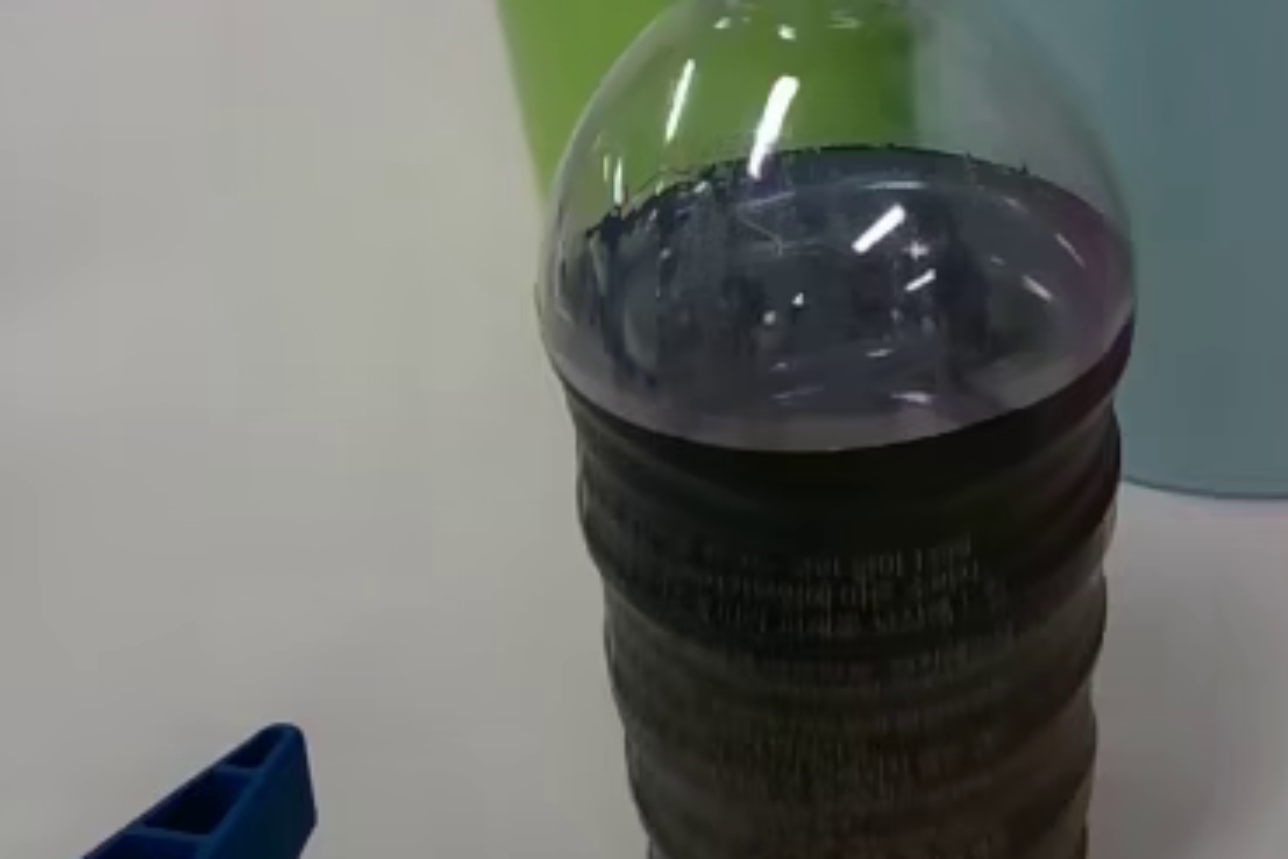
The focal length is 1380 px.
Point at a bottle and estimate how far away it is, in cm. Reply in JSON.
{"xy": [839, 333], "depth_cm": 13.4}
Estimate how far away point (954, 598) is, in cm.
14.8
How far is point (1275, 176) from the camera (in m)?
0.259
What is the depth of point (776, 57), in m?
0.135
